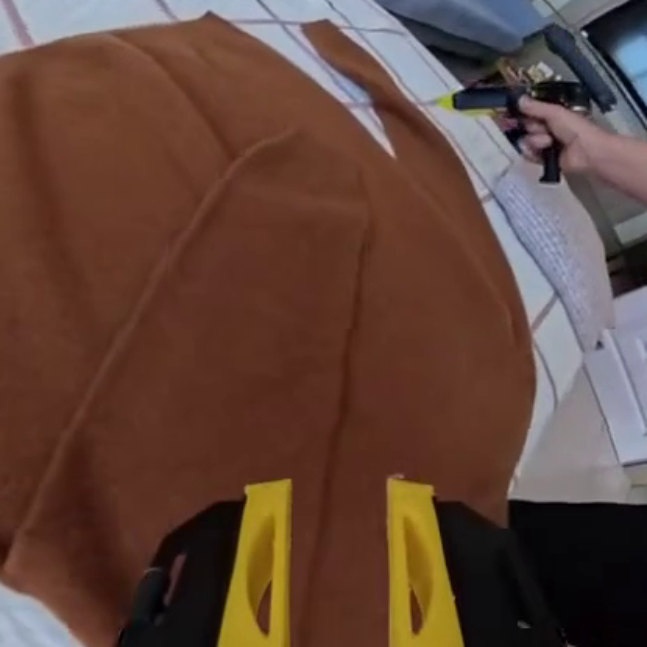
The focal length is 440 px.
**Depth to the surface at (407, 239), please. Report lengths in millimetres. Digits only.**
482

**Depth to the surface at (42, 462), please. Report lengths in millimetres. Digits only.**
213

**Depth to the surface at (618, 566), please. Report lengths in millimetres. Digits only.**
329

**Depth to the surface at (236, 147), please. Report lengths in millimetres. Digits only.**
405

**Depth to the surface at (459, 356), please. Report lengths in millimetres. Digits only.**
459

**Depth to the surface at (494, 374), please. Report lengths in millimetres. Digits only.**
488

